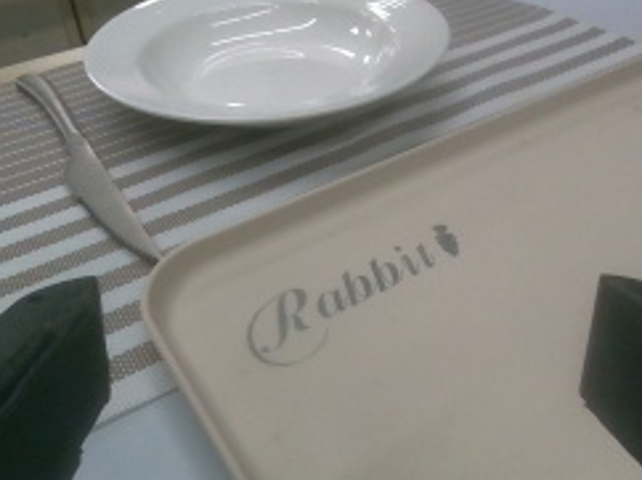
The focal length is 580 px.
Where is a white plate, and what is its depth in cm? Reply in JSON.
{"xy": [282, 49], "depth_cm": 38.5}
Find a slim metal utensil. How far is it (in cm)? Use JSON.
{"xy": [88, 179], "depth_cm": 28.9}
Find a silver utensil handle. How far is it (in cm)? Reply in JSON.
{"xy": [33, 86], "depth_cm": 36.5}
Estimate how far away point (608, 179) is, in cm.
26.7
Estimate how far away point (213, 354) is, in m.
0.20
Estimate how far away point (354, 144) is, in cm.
30.5
